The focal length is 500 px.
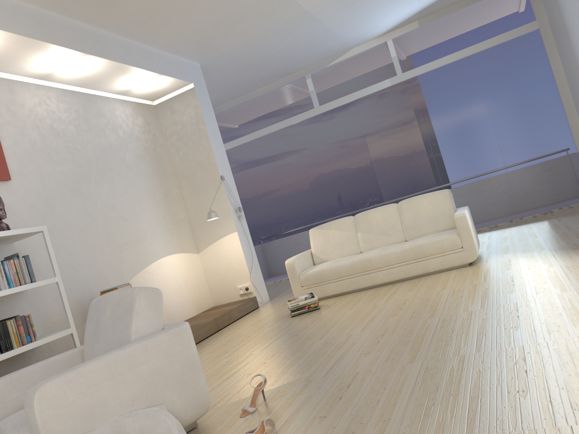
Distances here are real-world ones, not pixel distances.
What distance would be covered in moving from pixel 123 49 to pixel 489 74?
18.0 ft

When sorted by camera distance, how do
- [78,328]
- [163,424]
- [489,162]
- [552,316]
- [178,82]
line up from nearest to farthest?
1. [163,424]
2. [552,316]
3. [78,328]
4. [178,82]
5. [489,162]

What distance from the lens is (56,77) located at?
5.48 m

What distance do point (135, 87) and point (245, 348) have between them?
3.83 meters

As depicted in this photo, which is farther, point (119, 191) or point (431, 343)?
point (119, 191)

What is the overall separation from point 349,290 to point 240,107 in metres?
5.37

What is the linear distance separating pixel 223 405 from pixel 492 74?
6.90 metres

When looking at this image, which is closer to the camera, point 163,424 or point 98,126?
point 163,424

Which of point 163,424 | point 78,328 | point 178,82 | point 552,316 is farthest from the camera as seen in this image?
point 178,82

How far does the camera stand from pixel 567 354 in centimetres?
229

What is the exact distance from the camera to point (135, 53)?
5.93 metres

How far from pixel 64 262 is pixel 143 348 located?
293 cm

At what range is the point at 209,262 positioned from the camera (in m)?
7.12

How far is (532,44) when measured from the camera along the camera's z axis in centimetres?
762

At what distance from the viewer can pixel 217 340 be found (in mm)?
5319

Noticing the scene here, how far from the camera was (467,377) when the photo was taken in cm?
238

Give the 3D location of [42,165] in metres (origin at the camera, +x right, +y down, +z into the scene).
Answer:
(-2.53, -0.53, 5.15)

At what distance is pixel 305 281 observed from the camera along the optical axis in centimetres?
596

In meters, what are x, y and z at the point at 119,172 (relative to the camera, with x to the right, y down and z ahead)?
(-2.09, -0.55, 6.16)

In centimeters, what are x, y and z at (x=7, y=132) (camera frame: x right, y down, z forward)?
(-274, -82, 488)

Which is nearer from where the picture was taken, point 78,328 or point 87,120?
point 78,328

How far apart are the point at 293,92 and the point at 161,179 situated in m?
4.12

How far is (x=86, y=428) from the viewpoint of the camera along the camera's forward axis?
7.47 ft
